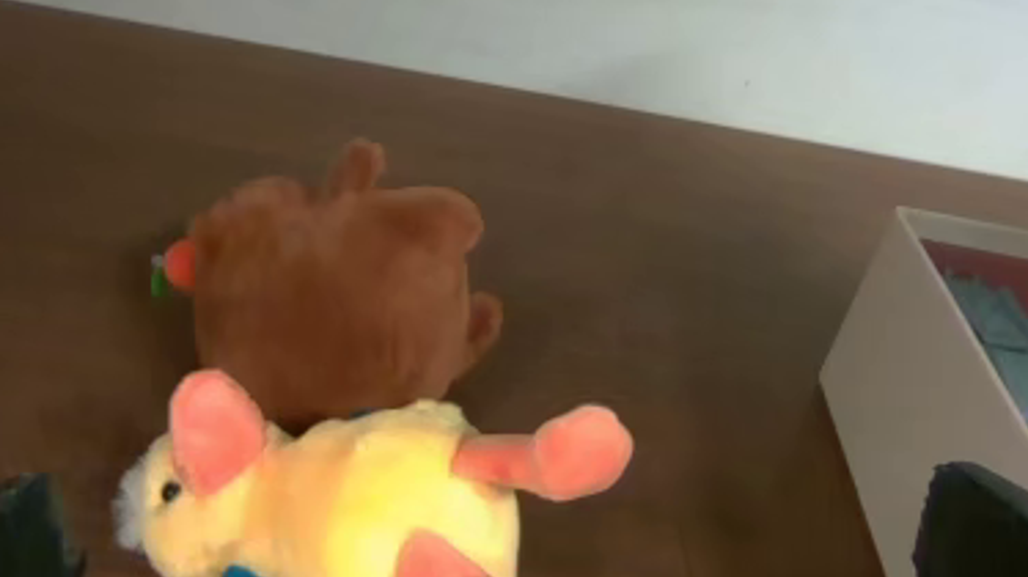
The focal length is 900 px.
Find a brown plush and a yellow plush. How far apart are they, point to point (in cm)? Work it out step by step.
Brown plush: pixel (342, 320), depth ~ 28.9 cm
Yellow plush: pixel (347, 526), depth ~ 21.9 cm
Gap across the image ~ 4.4 cm
Depth gap = 28.9 - 21.9 = 7.0 cm
Straight-line distance = sqrt(gap across the image**2 + depth gap**2) = sqrt(4.4**2 + 7.0**2) = 8.3 cm
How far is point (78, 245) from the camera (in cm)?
39.8
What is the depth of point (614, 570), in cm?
29.7
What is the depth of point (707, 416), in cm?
36.9
